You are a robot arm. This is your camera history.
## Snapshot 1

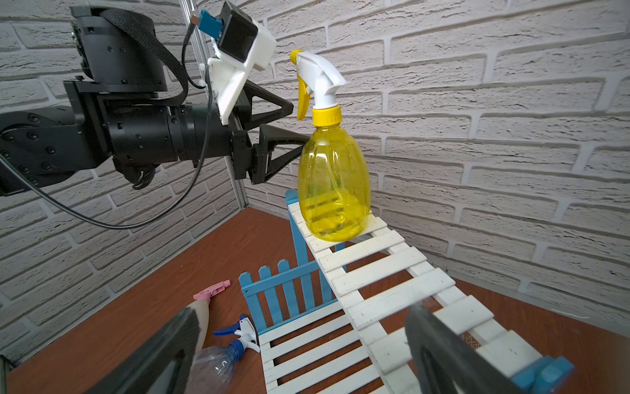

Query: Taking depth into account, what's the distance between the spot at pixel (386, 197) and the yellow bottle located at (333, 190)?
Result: Around 406 mm.
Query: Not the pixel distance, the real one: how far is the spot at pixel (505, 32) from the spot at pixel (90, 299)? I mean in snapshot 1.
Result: Around 1111 mm.
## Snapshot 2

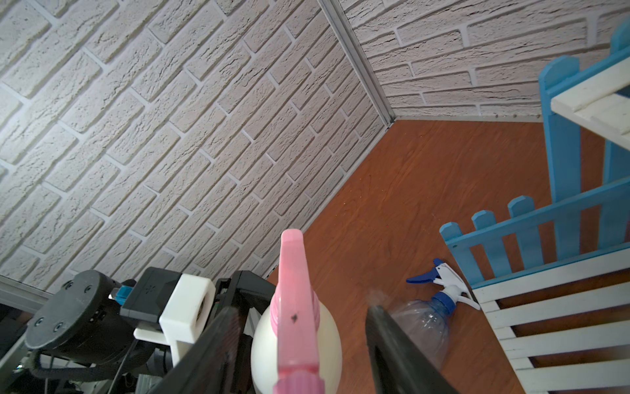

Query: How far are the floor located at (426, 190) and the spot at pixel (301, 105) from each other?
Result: Around 420 mm.
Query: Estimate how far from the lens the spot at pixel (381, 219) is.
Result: Around 564 mm.
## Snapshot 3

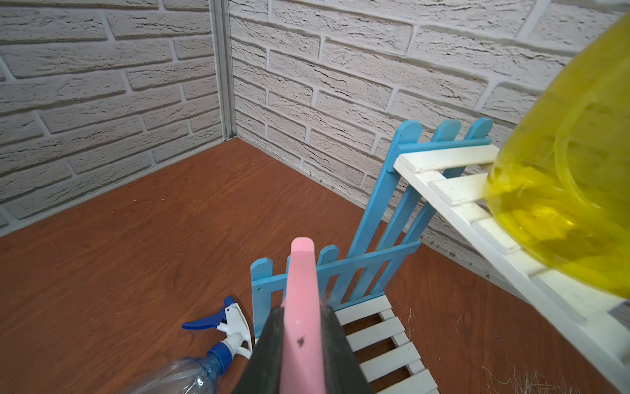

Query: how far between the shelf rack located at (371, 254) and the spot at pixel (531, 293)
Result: Around 165 mm.
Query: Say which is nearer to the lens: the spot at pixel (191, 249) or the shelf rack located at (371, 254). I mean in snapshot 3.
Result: The shelf rack located at (371, 254).
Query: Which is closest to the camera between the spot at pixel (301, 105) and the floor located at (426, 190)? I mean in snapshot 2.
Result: The floor located at (426, 190).
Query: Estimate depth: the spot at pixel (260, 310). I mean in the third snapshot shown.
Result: Around 267 mm.
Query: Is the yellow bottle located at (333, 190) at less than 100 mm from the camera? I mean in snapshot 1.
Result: No.
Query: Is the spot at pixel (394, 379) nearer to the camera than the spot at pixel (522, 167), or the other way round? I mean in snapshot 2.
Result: The spot at pixel (394, 379).
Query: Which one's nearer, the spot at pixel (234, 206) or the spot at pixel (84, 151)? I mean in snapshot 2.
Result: The spot at pixel (84, 151).
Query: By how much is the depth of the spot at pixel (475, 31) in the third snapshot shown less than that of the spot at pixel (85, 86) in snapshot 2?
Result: 143 mm.
